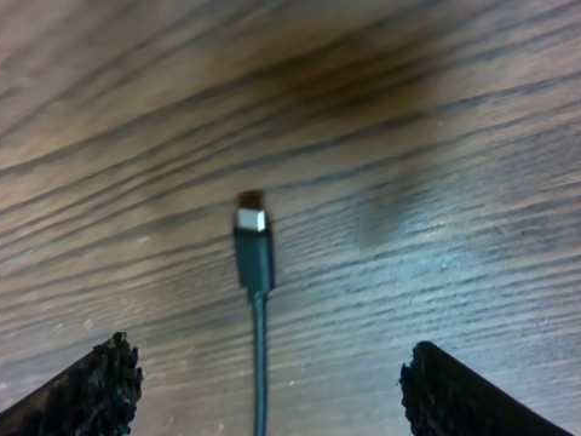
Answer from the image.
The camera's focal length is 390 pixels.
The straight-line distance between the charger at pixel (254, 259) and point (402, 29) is seven centimetres.
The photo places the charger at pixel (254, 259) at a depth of twelve centimetres.
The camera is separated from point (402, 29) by nine centimetres.
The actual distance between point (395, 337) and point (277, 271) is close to five centimetres.
